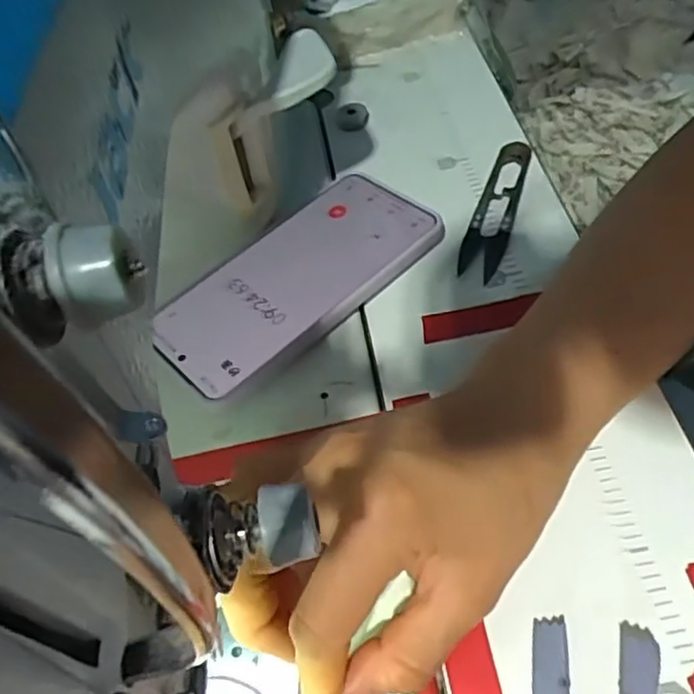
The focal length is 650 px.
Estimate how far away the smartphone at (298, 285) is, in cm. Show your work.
Opposite edges: (177, 371), (410, 200)
Physical span across the view ≈ 15.1 cm
Apparent span = √((410 - 177)² + (371 - 200)²) = 289 px
Distance = focal length × physical span / apparent span = 650 × 15.1 / 289 = 34.0 cm
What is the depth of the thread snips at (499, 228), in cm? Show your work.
Opposite edges: (515, 141), (459, 276)
Physical span across the view ≈ 8.1 cm
Apparent span = √((515 - 459)² + (276 - 141)²) = 146 px
Distance = focal length × physical span / apparent span = 650 × 8.1 / 146 = 36.1 cm
